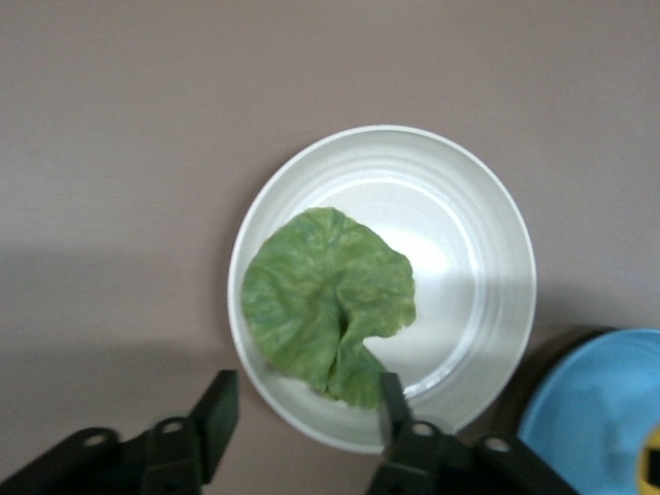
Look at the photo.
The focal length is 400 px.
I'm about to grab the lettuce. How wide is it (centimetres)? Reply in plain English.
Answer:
I'd say 9.4 centimeters.
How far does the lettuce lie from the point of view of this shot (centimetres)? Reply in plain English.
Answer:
24.0 centimeters from the camera.
